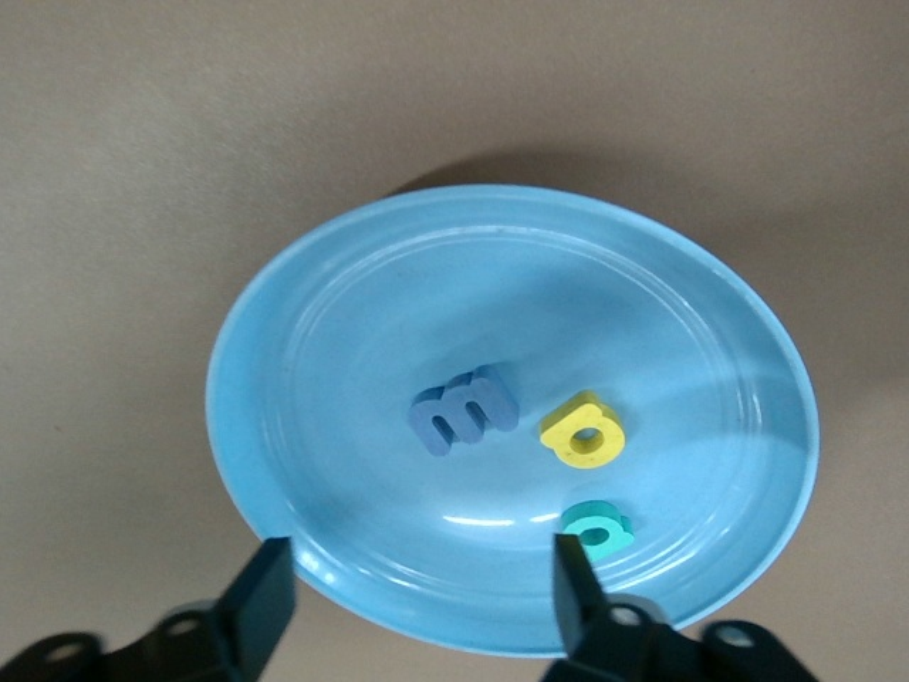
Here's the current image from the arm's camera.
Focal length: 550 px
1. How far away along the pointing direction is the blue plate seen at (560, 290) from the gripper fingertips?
8 mm or so.
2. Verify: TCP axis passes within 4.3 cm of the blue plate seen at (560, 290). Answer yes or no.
no
